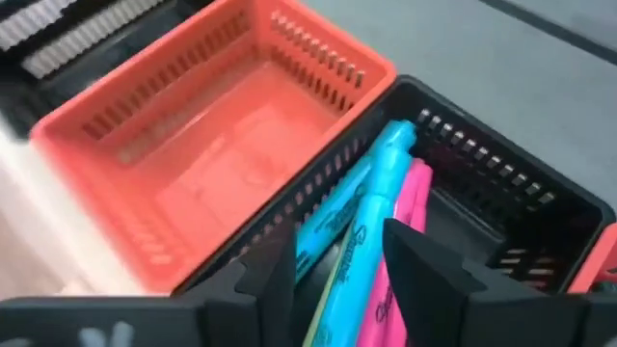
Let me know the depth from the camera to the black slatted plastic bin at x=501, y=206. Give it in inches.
6.5 inches or so.

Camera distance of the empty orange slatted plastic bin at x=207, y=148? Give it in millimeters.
207 millimeters, roughly.

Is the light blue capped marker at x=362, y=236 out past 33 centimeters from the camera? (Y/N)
N

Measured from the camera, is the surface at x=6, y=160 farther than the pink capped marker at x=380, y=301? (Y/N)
Y

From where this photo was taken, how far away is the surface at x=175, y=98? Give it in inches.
Somewhere near 7.8 inches.

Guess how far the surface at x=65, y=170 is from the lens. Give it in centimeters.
The surface at x=65, y=170 sits about 14.3 centimeters away.

